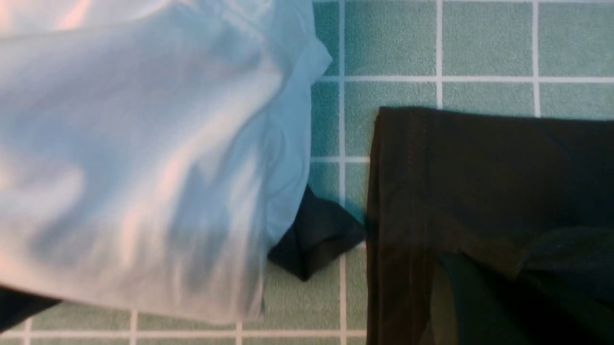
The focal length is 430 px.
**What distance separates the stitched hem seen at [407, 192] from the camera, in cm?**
About 19.7 centimeters

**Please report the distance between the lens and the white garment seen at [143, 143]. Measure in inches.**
About 4.9 inches

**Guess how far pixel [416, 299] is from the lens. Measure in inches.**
About 7.6 inches

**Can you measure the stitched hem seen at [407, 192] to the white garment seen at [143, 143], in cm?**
About 11.8 centimeters

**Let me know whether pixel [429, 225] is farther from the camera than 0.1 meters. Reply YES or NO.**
YES

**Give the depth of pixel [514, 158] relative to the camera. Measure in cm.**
About 20.0 centimeters

